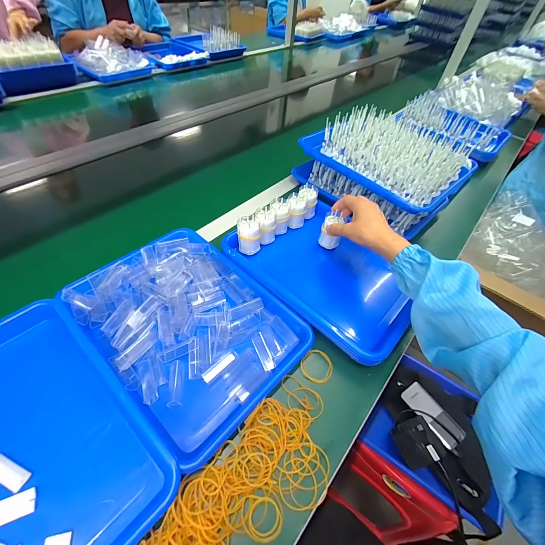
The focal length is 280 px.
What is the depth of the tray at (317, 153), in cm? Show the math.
Opposite edges: (298, 142), (468, 178)
Real size ≈ 39.1 cm
Size in pixels = √((468 − 298)² + (178 − 142)²) = 174 px
Distance = focal length × real size / size in pixels = 280 × 39.1 / 174 = 62.9 cm
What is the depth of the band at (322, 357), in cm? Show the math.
Opposite edges: (317, 349), (317, 384)
Real size ≈ 5.1 cm
Size in pixels = 384 − 349 = 35 px
Distance = focal length × real size / size in pixels = 280 × 5.1 / 35 = 40.8 cm
